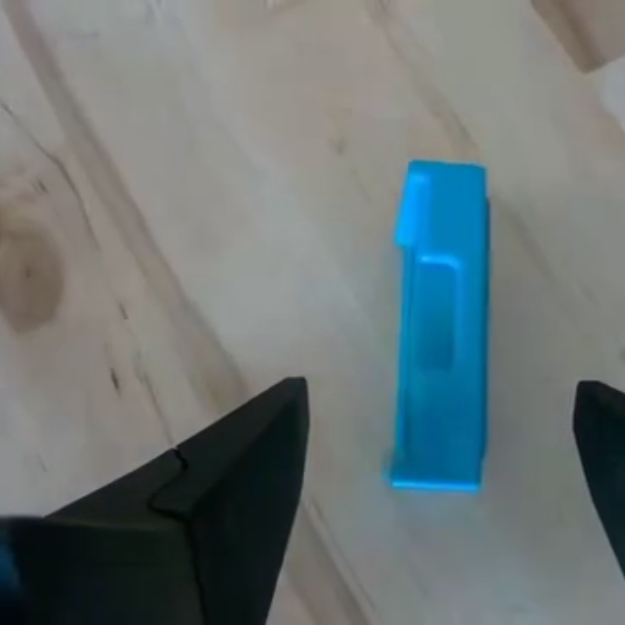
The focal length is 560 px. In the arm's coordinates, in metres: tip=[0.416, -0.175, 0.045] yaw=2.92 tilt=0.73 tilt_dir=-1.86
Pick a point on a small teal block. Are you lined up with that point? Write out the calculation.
Small teal block: at (440, 330)
Where the gripper would land if lowered vertically: (442, 414)
Error right in the image: about -0.001 m
Error up in the image: about 0.013 m
Image right, in the arm's axes = (cos(yaw), sin(yaw)) = (cos(2.92), sin(2.92)) = (-0.976, 0.220)
Image up, in the arm's axes = (-sin(yaw), cos(yaw)) = (-0.220, -0.976)
Move = error right * image right + error up * image up = -0.001 * (-0.976, 0.220) + 0.013 * (-0.220, -0.976) = (-0.002, -0.013) m
Target = tip + move = (0.416, -0.175) + (-0.002, -0.013) = (0.414, -0.188) m
Length of the move = sqrt((-0.002)^2 + (-0.013)^2) = 0.013 m
Lined up (within 0.02 m)? 0.013 < 0.02, so yes
